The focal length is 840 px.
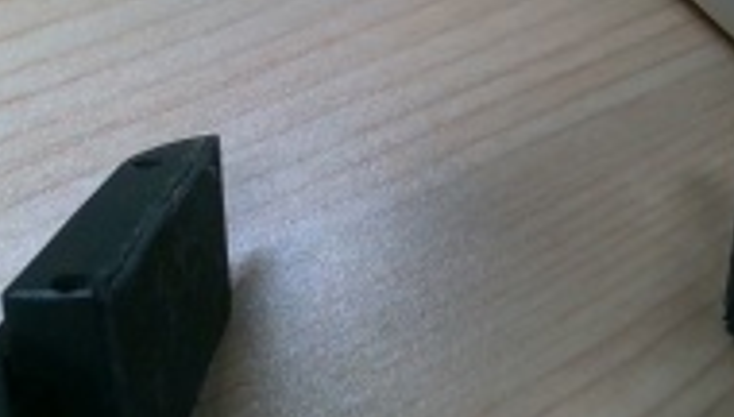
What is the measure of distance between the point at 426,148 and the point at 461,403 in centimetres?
3.5

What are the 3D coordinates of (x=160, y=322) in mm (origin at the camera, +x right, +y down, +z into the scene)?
(-18, 10, 76)

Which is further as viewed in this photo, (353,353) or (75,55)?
(75,55)

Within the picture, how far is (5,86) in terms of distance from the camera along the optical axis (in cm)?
12.4

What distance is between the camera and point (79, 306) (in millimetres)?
66

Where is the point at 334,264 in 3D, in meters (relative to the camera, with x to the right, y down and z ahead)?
(-0.004, 0.007, 0.110)

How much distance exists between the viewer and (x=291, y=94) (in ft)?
0.400

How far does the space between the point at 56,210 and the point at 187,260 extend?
0.133ft

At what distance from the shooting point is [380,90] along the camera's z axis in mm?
122

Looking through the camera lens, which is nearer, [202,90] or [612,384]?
[612,384]

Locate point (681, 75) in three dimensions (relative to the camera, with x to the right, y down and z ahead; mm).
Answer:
(47, -20, 122)

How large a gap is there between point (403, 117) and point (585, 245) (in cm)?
3.1

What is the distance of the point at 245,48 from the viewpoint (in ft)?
0.412

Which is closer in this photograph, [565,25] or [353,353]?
[353,353]

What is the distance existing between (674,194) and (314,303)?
5.1 cm

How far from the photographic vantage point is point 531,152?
11.7 cm

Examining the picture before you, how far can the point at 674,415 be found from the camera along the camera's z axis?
0.101 metres

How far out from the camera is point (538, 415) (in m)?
0.101

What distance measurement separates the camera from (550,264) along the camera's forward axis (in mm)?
109

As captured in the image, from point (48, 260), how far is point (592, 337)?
0.065m
